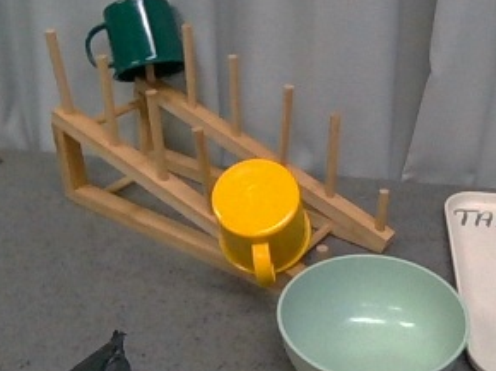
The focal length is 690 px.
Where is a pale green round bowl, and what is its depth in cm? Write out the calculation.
Pixel: (372, 325)
Edges: (281, 331), (467, 331)
Apparent size = 467 - 281 = 186 px
True size ≈ 13.2 cm
Distance = focal length × true size / apparent size = 690 × 13.2 / 186 = 49.0 cm
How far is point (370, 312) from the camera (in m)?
0.542
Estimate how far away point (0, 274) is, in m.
0.593
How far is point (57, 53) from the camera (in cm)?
60.6
